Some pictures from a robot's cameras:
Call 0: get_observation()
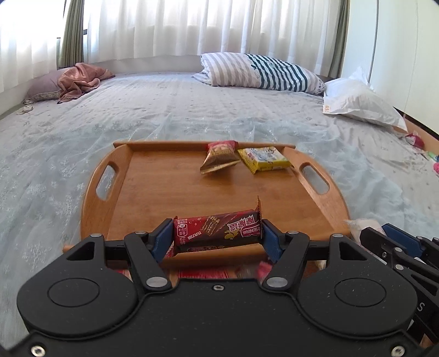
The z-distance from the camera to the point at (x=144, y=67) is 55.9 inches.
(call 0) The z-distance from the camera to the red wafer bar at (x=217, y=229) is 5.3 inches.
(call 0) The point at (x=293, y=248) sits 3.3 inches from the camera.
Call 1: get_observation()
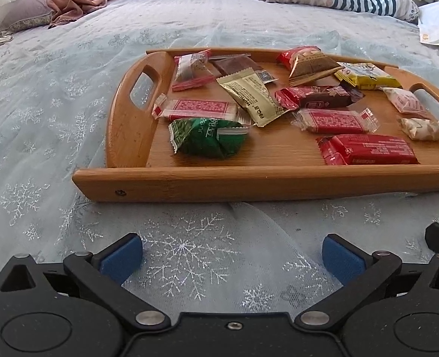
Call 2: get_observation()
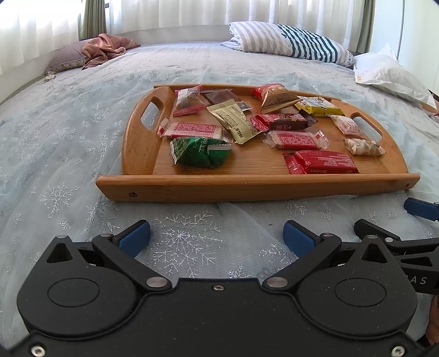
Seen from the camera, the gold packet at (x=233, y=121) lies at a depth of 9.4 inches.
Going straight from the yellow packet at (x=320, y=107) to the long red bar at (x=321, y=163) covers 6.4 inches.
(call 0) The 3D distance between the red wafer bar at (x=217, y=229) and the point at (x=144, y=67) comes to 65.9 inches.
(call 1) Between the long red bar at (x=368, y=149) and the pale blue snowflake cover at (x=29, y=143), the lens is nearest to the long red bar.
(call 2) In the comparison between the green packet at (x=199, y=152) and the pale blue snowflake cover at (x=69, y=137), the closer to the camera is the green packet.
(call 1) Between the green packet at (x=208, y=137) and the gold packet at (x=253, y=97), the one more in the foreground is the green packet.
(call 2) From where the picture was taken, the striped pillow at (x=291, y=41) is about 39.7 inches away.
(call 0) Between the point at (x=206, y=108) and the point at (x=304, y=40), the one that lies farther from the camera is the point at (x=304, y=40).
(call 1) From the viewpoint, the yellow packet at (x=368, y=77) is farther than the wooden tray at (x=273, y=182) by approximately 5.0 inches.
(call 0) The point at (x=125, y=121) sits 18.3 inches from the camera.
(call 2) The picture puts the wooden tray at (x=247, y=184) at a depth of 6.2 inches.
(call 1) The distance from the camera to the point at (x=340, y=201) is 7.0 inches.
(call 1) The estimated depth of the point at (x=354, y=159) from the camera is 7.4 inches.
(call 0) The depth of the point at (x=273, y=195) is 12.0 inches.
